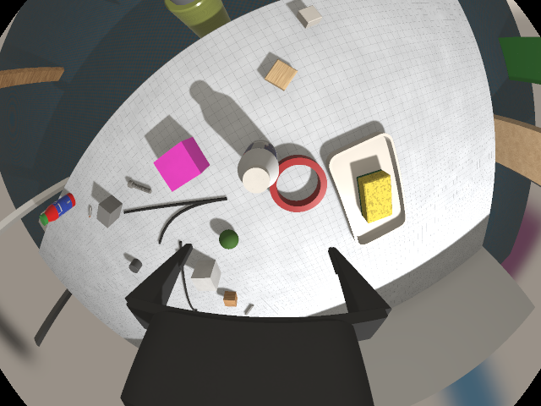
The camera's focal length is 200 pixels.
**Question:** Estimate how far from the lens the block located at column 182, row 163 is. Reply in plain English.
**Answer:** The camera is 0.282 m from the block located at column 182, row 163.

**Question:** Give me the range from the camera to the bottle located at column 256, row 172. Reply in plain English.
**Answer:** It's 0.210 m away.

**Question:** If you measured straight from the ball located at column 228, row 239 to the bottle located at column 256, row 172 with a ruler, what would you get? Reply in plain English.
**Answer:** Approximately 0.195 m.

**Question:** Tell me the distance between the block located at column 182, row 163 and the tray located at column 362, row 166. Reply in plain English.
**Answer:** Somewhere around 0.311 m.

**Question:** depth from camera for the tray located at column 362, row 166
Reply in plain English.
**Answer:** Somewhere near 0.333 m.

**Question:** Which would the camera see as farther away: the surface at column 68, row 269 or the ball located at column 228, row 239? Reply in plain English.
**Answer:** The surface at column 68, row 269, I'd say.

**Question:** Which of the sponge located at column 374, row 195 and the surface at column 86, row 211 is at the greater distance from the camera? Reply in plain English.
**Answer:** I think the surface at column 86, row 211.

